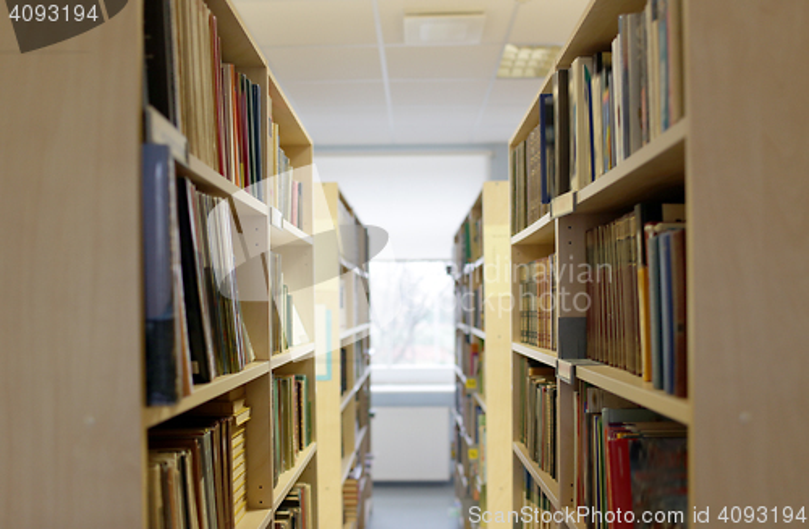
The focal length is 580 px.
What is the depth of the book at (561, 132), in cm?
140.2
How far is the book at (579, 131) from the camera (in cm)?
130.2
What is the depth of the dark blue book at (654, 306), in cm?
88.9
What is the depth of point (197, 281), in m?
0.957
